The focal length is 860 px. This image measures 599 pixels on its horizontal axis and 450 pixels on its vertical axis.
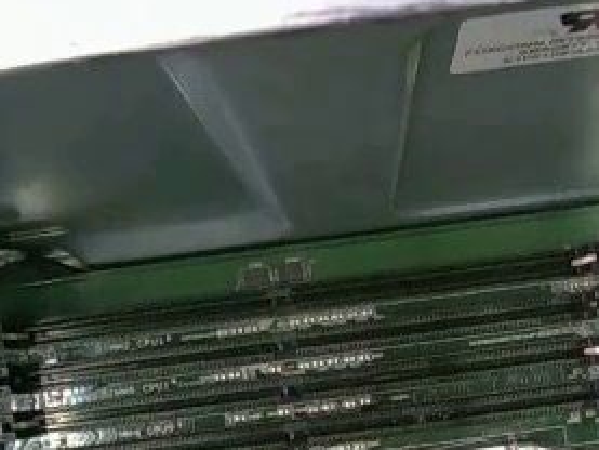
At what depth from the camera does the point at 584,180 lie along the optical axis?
180 mm

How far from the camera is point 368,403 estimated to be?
19.6cm

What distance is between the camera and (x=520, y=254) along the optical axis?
19.8 centimetres

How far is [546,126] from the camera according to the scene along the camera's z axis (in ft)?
0.434

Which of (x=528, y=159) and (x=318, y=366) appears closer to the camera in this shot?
(x=528, y=159)

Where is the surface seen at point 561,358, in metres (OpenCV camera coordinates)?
(0.060, 0.031, 0.193)

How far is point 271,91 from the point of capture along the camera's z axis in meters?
0.105

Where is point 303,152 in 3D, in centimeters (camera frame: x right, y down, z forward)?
(0.1, -1.1, 13.3)

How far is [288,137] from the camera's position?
0.407 ft

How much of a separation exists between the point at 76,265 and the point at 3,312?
0.021m

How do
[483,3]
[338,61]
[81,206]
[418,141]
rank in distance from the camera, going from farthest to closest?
[81,206]
[418,141]
[338,61]
[483,3]

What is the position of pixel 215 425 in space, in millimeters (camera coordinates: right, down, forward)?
(-20, 47, 198)

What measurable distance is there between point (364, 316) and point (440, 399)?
0.085 feet

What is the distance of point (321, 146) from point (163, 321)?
0.089m

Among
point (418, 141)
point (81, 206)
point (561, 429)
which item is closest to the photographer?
point (418, 141)

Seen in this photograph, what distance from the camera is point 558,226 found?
7.79 inches

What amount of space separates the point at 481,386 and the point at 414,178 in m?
0.062

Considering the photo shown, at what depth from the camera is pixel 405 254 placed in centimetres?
20.1

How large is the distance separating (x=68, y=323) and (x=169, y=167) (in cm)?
8.2

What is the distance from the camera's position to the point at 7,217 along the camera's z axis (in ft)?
0.537

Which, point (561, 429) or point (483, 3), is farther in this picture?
point (561, 429)

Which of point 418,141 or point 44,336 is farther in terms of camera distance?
point 44,336
